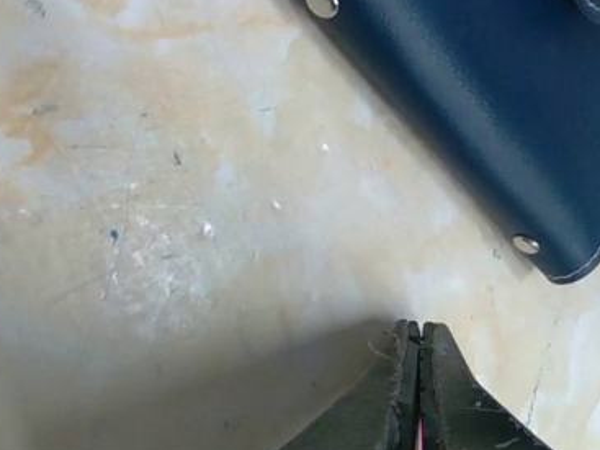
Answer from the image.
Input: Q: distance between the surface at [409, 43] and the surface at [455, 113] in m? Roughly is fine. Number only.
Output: 0.02
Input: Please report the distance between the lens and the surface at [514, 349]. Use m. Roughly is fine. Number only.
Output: 0.17
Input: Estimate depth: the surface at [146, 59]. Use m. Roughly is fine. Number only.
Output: 0.12
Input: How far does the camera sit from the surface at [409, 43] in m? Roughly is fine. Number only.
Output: 0.14
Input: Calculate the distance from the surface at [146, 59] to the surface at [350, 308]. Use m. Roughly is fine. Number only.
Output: 0.06
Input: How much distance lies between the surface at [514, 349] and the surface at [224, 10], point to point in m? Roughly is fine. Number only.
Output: 0.10
